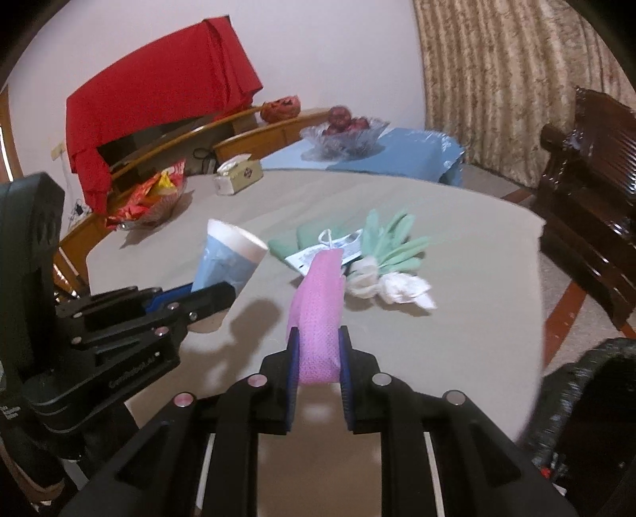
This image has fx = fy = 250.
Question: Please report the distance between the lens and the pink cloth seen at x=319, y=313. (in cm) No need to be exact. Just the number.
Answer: 13

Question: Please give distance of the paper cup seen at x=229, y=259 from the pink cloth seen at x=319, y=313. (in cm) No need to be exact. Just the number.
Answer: 7

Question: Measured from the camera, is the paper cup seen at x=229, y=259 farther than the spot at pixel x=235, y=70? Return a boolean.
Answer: false

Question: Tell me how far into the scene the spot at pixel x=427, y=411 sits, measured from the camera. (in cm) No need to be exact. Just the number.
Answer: 6

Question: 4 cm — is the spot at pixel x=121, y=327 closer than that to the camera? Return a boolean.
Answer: false

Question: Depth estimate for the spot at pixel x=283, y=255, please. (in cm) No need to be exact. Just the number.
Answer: 33

